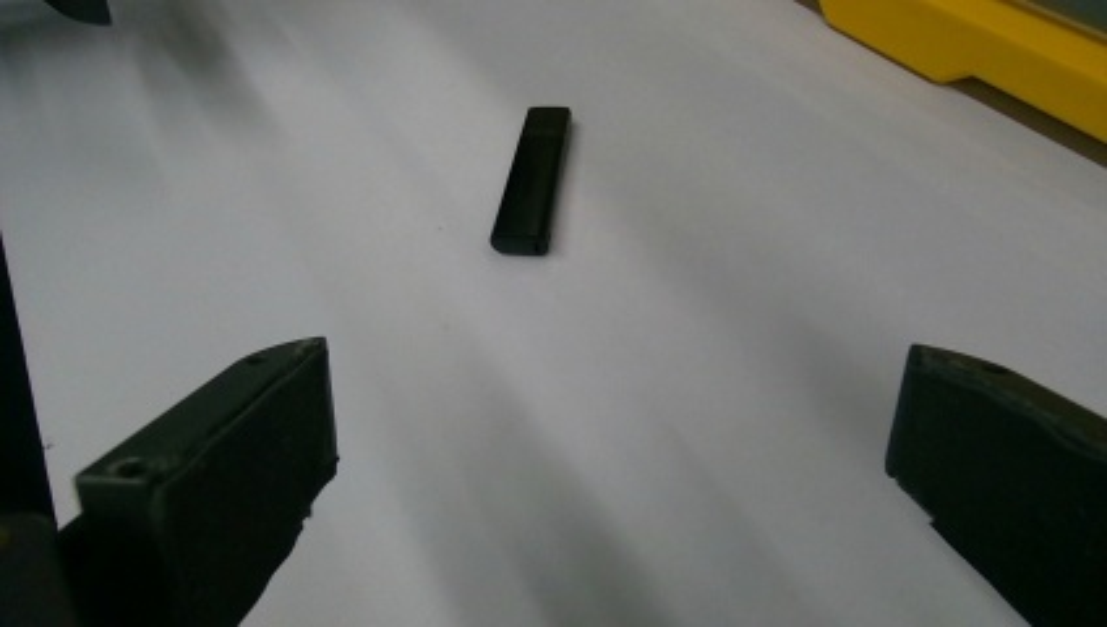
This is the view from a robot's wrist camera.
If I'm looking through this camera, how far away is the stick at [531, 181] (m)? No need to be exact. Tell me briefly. Looking through the camera, the stick at [531, 181] is about 0.19 m away.
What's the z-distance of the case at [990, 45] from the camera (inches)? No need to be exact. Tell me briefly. The range from the camera to the case at [990, 45] is 7 in.
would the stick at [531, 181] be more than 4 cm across No.
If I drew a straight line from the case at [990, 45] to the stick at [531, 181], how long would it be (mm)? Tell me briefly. Measured point to point, the case at [990, 45] and the stick at [531, 181] are 151 mm apart.
